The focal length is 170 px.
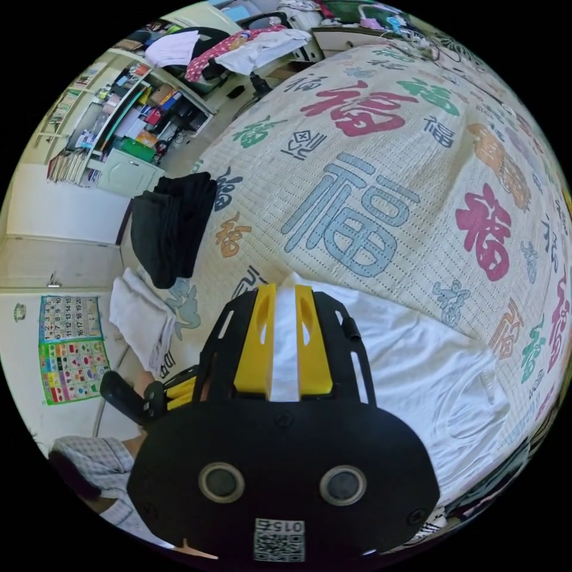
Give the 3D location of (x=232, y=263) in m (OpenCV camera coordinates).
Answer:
(-0.084, -0.044, 0.248)

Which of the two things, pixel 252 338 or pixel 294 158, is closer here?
pixel 252 338

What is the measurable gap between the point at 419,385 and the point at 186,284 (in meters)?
0.410

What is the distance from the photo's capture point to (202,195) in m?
0.241

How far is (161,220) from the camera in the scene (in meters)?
0.224

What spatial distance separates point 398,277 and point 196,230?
31.2 centimetres

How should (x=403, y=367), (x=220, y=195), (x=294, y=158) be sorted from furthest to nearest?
(x=220, y=195) → (x=294, y=158) → (x=403, y=367)

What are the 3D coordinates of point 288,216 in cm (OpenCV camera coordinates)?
(0.1, -10.1, 21.3)

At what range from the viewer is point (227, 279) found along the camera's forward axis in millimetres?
252

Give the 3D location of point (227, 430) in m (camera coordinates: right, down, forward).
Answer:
(-0.019, 0.044, 0.040)

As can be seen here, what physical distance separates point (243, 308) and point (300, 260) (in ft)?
0.423

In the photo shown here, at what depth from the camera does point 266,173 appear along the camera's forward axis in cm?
22.6

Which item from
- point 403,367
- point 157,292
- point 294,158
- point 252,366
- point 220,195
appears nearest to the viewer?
point 252,366

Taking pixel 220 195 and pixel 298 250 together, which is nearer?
pixel 298 250

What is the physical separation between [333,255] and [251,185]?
17.6 cm

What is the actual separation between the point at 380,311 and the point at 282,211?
0.178 m

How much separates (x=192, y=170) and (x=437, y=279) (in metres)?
0.511

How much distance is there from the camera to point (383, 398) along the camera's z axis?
0.166 meters

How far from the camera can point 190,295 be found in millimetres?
292

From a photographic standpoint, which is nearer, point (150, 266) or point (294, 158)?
point (294, 158)

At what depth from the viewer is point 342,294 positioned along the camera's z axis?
18.8 centimetres

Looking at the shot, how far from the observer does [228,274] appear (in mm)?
251

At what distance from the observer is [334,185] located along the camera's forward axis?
0.189 m
